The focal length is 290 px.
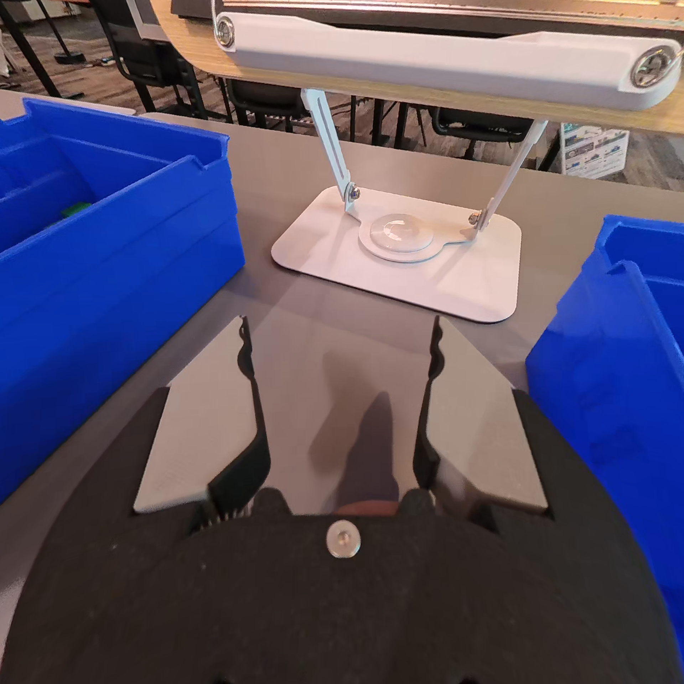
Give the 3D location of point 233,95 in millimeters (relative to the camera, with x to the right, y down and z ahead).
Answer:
(-646, -1473, 1713)

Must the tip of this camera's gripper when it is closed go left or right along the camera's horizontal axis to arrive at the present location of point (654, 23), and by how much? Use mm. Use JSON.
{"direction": "right", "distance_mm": 118}

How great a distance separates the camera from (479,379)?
9.1cm

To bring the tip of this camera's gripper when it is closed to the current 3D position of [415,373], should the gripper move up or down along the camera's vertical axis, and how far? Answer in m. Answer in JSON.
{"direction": "down", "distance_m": 0.037}

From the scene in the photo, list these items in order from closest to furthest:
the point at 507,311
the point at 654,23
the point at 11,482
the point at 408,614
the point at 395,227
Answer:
the point at 408,614 → the point at 654,23 → the point at 11,482 → the point at 507,311 → the point at 395,227

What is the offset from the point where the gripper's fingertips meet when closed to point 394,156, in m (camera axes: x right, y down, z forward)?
(0.077, -0.255, 0.265)

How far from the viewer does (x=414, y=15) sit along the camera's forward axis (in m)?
0.130

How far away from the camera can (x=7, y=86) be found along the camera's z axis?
125.14 inches

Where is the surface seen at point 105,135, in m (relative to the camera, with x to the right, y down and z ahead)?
(-0.192, -0.168, 0.233)

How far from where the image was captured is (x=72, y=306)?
0.478 feet

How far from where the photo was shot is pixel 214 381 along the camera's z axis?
90mm

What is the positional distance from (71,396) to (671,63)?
0.306 metres

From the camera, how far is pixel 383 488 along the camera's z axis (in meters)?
0.158

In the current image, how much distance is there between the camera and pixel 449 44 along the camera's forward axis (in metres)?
0.120

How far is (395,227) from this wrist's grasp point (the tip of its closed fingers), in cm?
18.0

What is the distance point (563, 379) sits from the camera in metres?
0.149

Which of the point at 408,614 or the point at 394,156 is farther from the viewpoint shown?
the point at 394,156

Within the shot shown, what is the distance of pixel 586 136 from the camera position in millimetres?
1574

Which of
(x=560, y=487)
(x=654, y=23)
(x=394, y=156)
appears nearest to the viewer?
(x=560, y=487)

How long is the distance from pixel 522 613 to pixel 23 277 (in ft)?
0.635

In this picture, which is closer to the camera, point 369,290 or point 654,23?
point 654,23

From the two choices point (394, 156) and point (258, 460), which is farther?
point (394, 156)

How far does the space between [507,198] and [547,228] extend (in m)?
0.068

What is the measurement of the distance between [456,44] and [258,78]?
0.382 feet

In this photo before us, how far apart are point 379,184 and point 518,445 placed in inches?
14.68

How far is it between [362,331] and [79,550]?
18.9 cm

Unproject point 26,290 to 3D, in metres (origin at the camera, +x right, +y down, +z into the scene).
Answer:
(-0.138, -0.022, 0.126)
